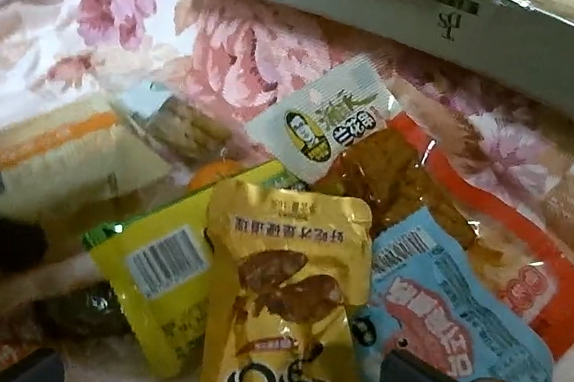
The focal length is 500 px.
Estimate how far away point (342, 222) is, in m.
0.183
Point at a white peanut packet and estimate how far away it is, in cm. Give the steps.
Pixel: (323, 126)
Endpoints: (303, 87), (345, 149)
Size in the image = √((345 - 303)² + (149 - 87)²) = 75 px
Real size ≈ 3.4 cm
Distance from the camera = focal length · real size / size in the image = 500 · 3.4 / 75 = 22.7 cm
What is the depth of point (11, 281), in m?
0.193
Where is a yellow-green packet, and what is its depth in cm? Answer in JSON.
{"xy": [157, 285], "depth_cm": 16.6}
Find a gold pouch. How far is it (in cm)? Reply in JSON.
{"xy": [282, 337], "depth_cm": 15.9}
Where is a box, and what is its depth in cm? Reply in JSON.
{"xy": [450, 2], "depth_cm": 16.1}
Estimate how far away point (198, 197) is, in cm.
18.0
